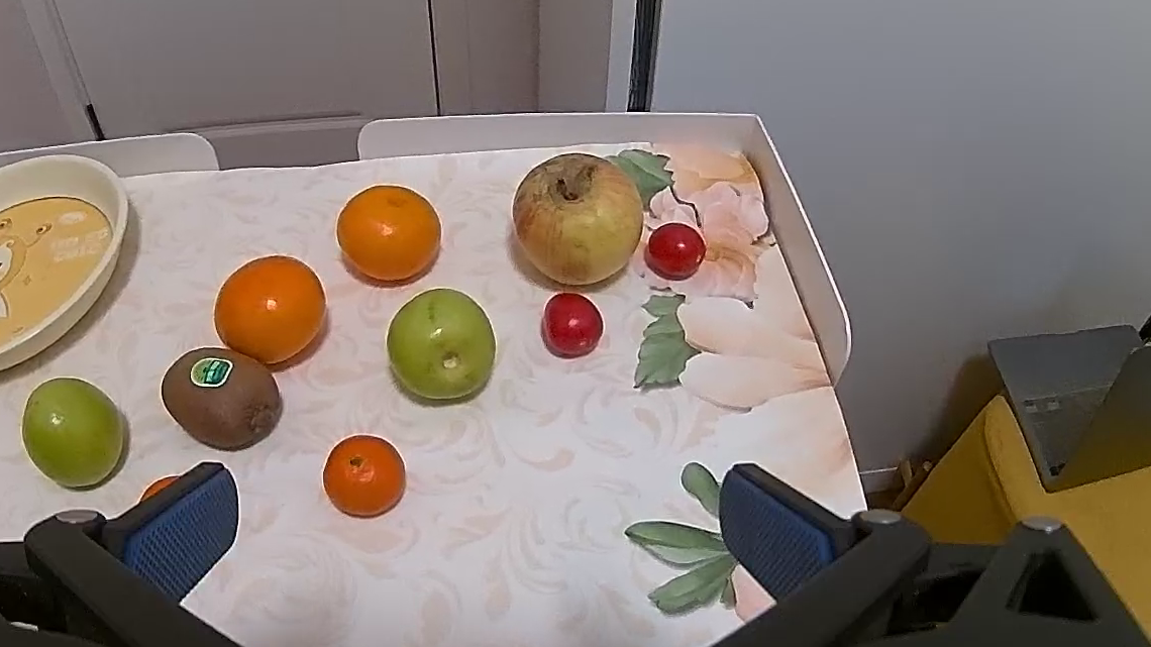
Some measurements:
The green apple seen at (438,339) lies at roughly 14.0 inches from the camera.
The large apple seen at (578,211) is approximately 2.8 inches in width.
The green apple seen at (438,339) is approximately 2.1 inches in width.
